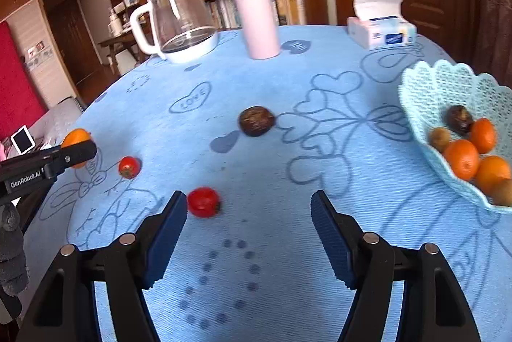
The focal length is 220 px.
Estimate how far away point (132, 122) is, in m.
0.329
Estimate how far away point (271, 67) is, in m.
0.355
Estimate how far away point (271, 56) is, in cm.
39.4
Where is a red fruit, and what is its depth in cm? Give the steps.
Pixel: (204, 203)
Edges: (203, 186), (203, 217)
Span in the image = 217 - 186 = 31 px
True span: about 2.5 cm
Depth = focal length * true span / span in the image = 220 * 2.5 / 31 = 17.7 cm
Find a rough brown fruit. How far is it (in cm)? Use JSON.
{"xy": [437, 138], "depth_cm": 16.0}
